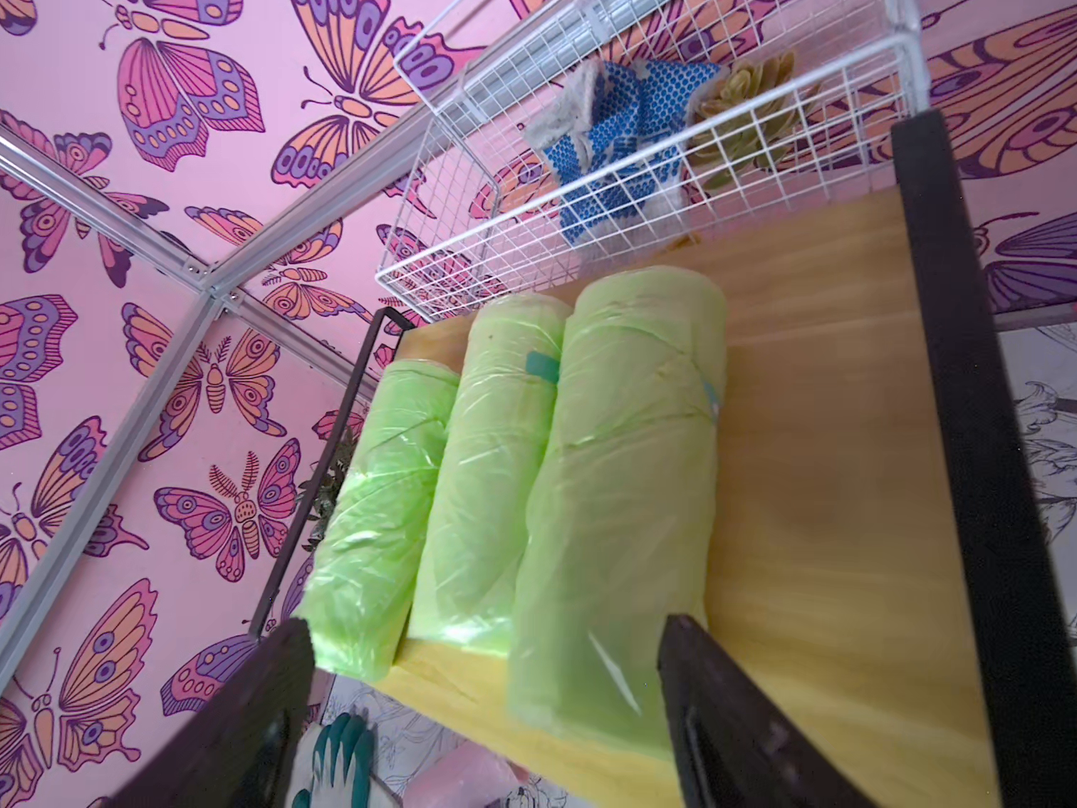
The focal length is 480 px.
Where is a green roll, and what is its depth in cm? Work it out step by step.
Pixel: (506, 393)
Endpoints: (457, 645), (522, 295)
Apparent size = sqrt((522 - 457)^2 + (645 - 295)^2) = 356 px
Physical size ≈ 12.9 cm
Depth = focal length * physical size / apparent size = 480 * 12.9 / 356 = 17.4 cm
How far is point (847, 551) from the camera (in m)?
0.13
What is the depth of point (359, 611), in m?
0.19
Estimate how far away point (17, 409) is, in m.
0.57
